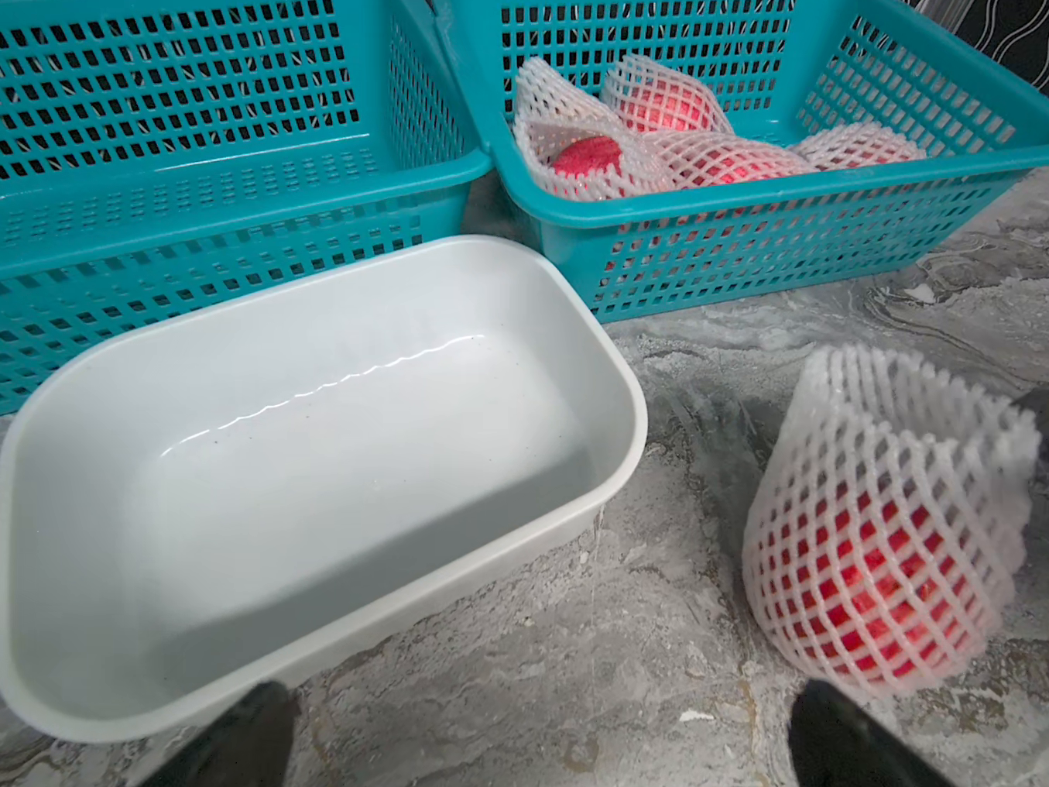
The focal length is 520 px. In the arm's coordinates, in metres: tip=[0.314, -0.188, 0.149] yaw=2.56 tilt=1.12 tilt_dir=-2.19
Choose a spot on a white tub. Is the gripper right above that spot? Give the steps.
White tub: pixel (312, 455)
Spot straight below the gripper: (522, 782)
Error right in the picture ≈ -0.114 m
Error up in the picture ≈ 0.135 m
Picture right, in the arm's axes = (cos(yaw), sin(yaw)) = (cos(2.56), sin(2.56)) = (-0.836, 0.549)
Picture up, in the arm's axes = (-sin(yaw), cos(yaw)) = (-0.549, -0.836)
Move = error right × picture right + error up × picture up = -0.114 × (-0.836, 0.549) + 0.135 × (-0.549, -0.836) = (0.021, -0.175) m
Target = tip + move = (0.314, -0.188) + (0.021, -0.175) = (0.335, -0.363) m
Length of the move = √(0.021² + (-0.175)²) = 0.176 m
Lined up (within 0.02 m)? 0.176 ≥ 0.02, so no
